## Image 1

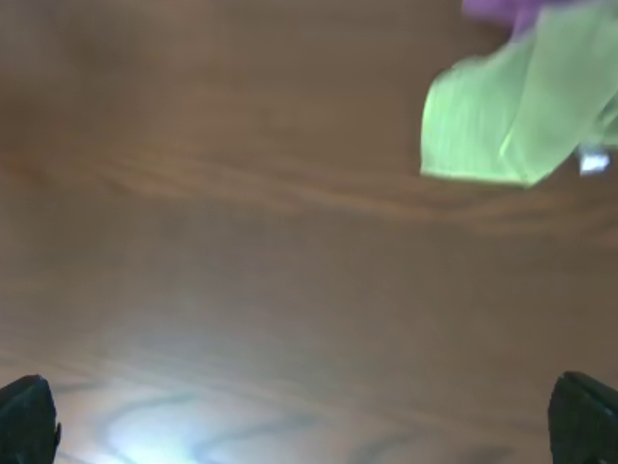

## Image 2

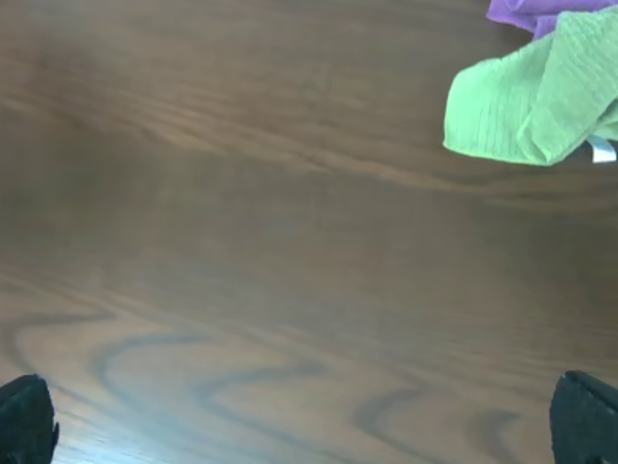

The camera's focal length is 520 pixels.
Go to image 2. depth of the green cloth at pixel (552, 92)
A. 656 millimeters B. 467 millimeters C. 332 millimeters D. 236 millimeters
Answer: B
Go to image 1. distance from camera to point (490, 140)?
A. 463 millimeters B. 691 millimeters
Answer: A
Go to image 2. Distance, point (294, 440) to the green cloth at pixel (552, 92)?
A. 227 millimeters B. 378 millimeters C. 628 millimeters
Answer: B
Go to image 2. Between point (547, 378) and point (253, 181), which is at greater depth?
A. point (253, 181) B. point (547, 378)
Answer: A
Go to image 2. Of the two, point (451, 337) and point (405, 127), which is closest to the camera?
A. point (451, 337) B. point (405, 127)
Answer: A
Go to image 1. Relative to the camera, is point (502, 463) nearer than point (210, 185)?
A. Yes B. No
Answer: A
